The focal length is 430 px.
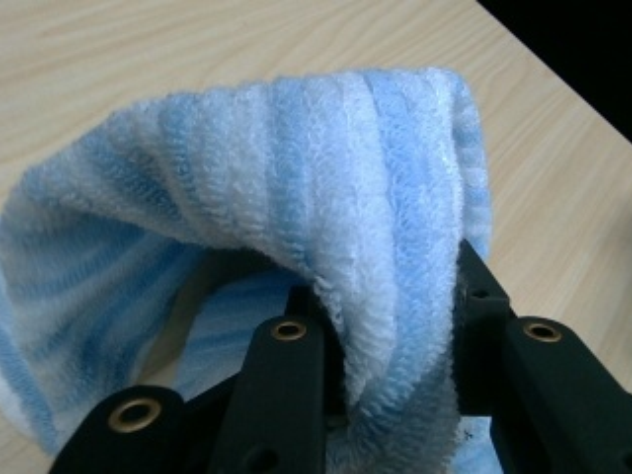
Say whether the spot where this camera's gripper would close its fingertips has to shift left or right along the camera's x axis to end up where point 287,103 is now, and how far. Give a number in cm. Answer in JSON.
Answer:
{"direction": "left", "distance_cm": 2.4}

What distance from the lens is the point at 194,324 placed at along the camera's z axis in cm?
18.0

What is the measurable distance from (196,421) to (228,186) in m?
0.040

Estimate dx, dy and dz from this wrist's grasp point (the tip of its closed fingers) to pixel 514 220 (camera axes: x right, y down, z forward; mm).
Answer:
(105, -18, 146)

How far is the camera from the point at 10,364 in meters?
0.143

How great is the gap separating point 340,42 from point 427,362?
0.865ft

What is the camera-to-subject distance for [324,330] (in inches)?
3.16

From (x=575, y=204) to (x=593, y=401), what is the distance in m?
0.273

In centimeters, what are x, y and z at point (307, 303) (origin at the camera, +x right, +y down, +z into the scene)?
(-0.2, 1.4, 9.0)

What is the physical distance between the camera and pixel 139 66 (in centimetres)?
23.0

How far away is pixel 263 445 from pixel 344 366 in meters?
0.029

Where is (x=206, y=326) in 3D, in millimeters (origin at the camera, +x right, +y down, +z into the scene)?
(-44, 36, 177)

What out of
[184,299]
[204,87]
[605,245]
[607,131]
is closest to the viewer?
[184,299]

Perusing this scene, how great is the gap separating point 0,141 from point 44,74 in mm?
42

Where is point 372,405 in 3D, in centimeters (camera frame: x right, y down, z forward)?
(1.0, 3.0, 7.5)

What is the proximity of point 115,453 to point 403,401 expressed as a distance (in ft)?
0.148

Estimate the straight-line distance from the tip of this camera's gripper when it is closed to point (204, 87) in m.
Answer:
0.170

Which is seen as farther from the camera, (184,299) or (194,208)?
(184,299)

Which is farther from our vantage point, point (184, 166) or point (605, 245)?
point (605, 245)

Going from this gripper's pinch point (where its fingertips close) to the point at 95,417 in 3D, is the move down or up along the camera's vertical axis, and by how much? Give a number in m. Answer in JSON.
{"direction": "down", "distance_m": 0.016}

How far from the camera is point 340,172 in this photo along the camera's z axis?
0.077 m

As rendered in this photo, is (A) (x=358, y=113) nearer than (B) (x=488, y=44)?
Yes

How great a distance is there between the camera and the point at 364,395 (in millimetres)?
75

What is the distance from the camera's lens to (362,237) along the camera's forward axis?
75 millimetres

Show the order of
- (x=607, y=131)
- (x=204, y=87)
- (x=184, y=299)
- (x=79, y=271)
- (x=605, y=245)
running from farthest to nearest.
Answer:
1. (x=607, y=131)
2. (x=605, y=245)
3. (x=204, y=87)
4. (x=184, y=299)
5. (x=79, y=271)

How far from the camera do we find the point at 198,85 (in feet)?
0.771

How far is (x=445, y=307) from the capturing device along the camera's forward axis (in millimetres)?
76
